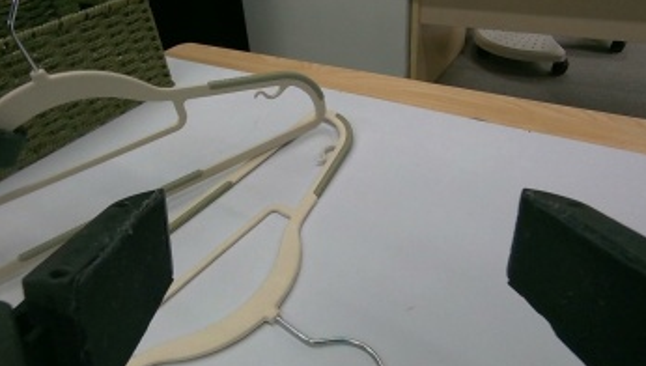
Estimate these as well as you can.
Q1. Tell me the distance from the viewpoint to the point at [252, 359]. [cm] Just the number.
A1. 22.5

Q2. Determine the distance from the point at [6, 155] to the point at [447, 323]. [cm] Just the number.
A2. 27.9

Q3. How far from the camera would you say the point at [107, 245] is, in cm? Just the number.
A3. 7.0

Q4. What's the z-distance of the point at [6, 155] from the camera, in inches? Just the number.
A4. 9.3

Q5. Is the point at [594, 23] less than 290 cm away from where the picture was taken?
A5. yes

